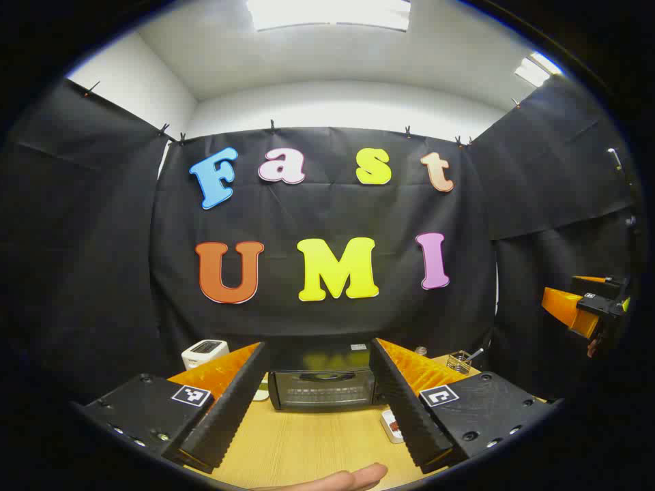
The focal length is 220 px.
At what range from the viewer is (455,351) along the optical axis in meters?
0.842

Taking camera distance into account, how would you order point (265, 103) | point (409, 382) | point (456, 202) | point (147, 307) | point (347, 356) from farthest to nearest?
1. point (265, 103)
2. point (456, 202)
3. point (147, 307)
4. point (347, 356)
5. point (409, 382)

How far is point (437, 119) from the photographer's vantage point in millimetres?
1118

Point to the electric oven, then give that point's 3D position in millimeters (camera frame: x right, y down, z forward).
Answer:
(325, 389), at (-4, 445, 475)

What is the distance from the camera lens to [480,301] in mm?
894

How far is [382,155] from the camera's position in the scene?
3.329 ft

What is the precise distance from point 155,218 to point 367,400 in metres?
1.152

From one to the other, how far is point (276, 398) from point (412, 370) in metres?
0.543

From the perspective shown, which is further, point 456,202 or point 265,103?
point 265,103

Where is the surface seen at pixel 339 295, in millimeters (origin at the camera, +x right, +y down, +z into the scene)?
(49, 232, 865)

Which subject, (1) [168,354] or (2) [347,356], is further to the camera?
(1) [168,354]

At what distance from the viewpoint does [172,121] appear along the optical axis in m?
1.049

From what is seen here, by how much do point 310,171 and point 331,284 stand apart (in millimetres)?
596

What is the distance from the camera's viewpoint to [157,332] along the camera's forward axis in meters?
0.678

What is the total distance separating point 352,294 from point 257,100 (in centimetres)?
164.0

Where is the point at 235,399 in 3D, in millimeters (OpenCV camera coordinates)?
(-42, 81, 70)

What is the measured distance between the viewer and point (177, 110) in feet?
3.473

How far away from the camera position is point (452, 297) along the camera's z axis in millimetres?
891
